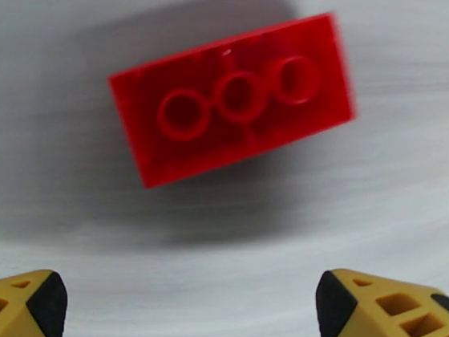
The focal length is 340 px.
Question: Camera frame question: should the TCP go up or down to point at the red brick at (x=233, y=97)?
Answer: up

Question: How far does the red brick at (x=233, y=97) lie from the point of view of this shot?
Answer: 9 centimetres

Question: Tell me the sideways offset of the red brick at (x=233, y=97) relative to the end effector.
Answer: 1 centimetre right

